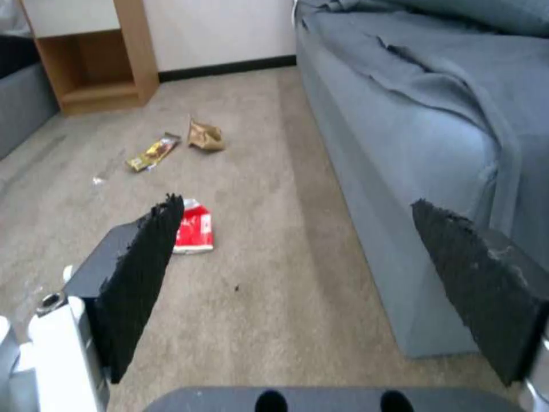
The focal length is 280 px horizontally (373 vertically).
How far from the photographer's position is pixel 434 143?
11.59 inches

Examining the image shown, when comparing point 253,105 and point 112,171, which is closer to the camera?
point 112,171

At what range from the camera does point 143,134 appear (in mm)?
1152

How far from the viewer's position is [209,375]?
1.509 ft

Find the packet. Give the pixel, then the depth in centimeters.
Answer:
(194, 229), 67.0 centimeters

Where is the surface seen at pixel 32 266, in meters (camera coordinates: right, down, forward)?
(-0.585, 0.106, 0.666)

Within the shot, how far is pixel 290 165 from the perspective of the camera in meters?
0.889

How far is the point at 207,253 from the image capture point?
2.147 ft

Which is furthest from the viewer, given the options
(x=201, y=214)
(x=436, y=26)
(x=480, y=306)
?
(x=201, y=214)

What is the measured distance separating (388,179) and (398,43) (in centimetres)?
21.2

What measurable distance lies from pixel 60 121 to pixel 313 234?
1.349m

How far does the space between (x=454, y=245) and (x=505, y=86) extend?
0.861ft

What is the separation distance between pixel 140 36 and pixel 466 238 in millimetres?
1661

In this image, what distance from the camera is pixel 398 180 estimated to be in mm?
356

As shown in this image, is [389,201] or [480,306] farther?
[389,201]

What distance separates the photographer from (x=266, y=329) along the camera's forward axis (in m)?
0.509

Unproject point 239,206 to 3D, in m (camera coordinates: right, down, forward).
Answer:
(-0.099, -0.002, 0.766)

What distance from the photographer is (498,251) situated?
8.4 centimetres
